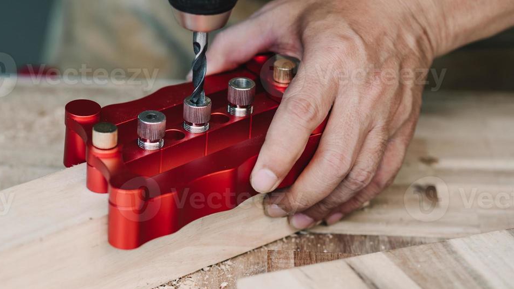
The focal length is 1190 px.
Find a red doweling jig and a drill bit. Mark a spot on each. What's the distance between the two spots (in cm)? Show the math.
Red doweling jig: at (177, 150), depth ≈ 56.4 cm
Drill bit: at (198, 67), depth ≈ 58.3 cm
Offset in the image plane ≈ 4.1 cm
Depth offset = 58.3 - 56.4 = 1.9 cm
Total distance = √(offset in the image plane² + depth offset²) = √(4.1² + 1.9²) = 4.5 cm
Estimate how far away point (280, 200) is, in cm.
60.0
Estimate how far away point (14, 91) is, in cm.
73.3
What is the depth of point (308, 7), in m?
0.65
